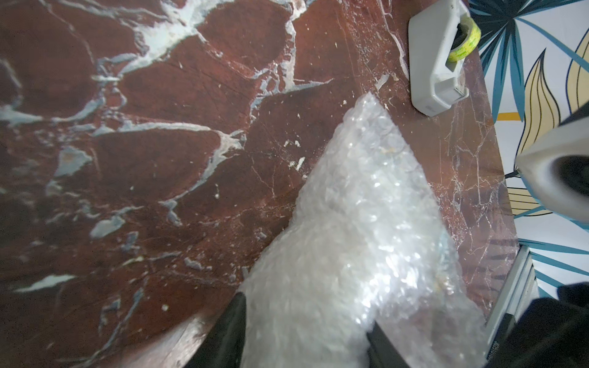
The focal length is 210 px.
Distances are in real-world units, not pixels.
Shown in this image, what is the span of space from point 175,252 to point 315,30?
0.195 metres

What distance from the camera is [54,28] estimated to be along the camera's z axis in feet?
0.312

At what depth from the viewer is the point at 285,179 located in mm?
153

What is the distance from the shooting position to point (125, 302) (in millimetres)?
100

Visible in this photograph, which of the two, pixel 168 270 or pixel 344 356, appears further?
pixel 168 270

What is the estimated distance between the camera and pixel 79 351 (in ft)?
0.297

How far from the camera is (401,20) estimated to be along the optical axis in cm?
26.2

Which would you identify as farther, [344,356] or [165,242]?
[165,242]

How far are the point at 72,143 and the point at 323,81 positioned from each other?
0.170 m

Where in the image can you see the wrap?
(366,223)

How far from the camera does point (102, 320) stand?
9.5 centimetres

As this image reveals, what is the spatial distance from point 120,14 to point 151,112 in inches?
1.96

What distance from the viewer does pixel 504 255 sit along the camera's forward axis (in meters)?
0.393

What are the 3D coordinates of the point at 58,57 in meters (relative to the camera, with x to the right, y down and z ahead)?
(-0.109, -0.055, 0.095)

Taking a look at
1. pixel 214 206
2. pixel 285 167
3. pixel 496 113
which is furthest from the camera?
pixel 496 113

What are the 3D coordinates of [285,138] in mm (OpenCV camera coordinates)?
(-6, -32, 156)

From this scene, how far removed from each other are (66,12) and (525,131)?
0.686 metres

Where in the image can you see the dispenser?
(436, 63)

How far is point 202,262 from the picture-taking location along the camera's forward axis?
119 mm
